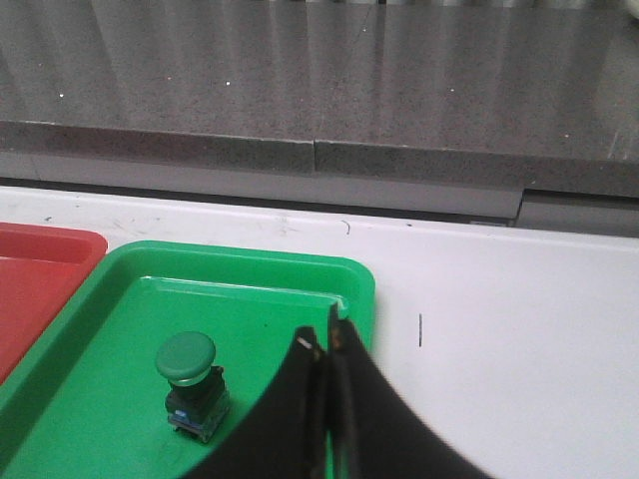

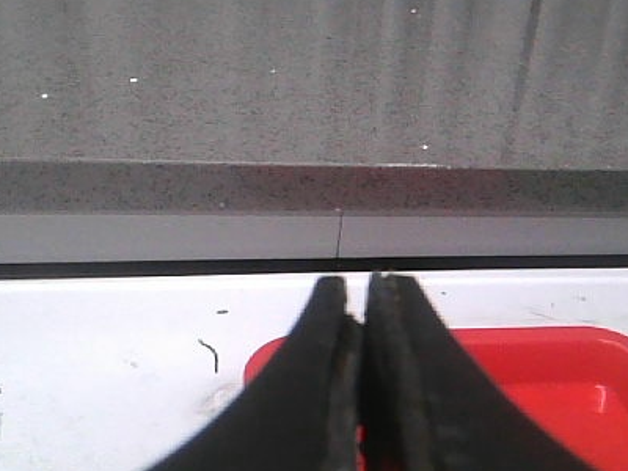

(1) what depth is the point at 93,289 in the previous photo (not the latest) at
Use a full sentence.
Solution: The distance between the lens and the point at 93,289 in the previous photo (not the latest) is 44.1 centimeters.
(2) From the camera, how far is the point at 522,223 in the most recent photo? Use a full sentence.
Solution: Looking through the camera, the point at 522,223 in the most recent photo is about 61.2 centimeters away.
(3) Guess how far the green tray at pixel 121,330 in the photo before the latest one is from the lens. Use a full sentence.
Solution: The estimated depth of the green tray at pixel 121,330 in the photo before the latest one from the camera is 43.5 centimeters.
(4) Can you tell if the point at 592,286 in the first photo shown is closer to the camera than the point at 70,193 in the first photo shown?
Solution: yep
